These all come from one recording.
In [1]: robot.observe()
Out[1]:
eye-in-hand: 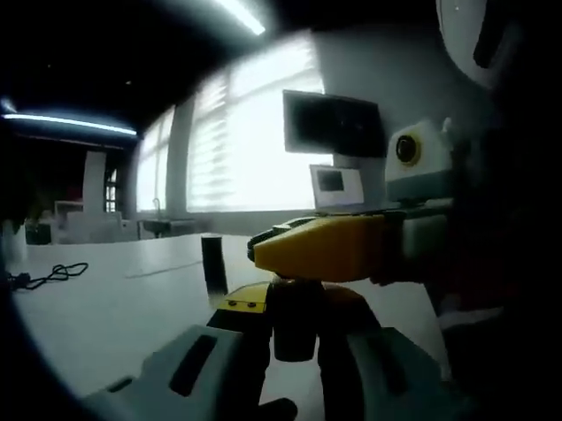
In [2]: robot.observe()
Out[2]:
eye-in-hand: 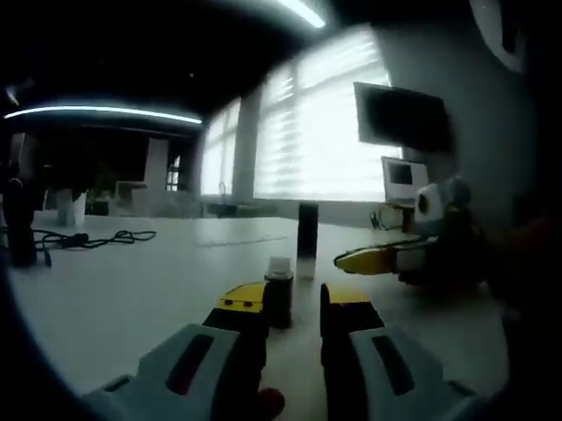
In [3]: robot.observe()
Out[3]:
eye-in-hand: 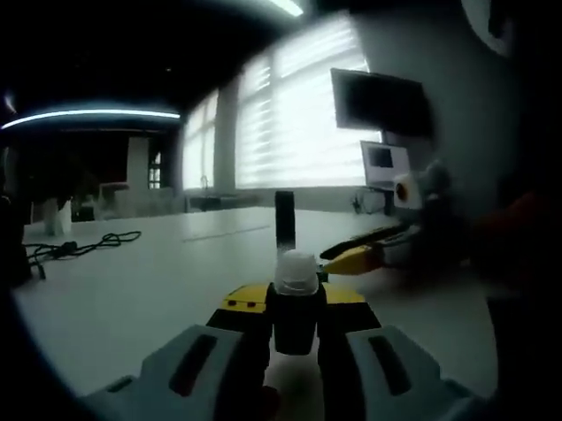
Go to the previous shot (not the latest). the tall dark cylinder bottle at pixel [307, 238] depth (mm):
277
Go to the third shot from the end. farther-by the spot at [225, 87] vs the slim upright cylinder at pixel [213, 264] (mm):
1592
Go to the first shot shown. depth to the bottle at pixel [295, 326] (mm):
92
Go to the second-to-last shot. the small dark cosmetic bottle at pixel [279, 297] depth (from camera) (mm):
153
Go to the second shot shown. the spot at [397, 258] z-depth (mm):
161
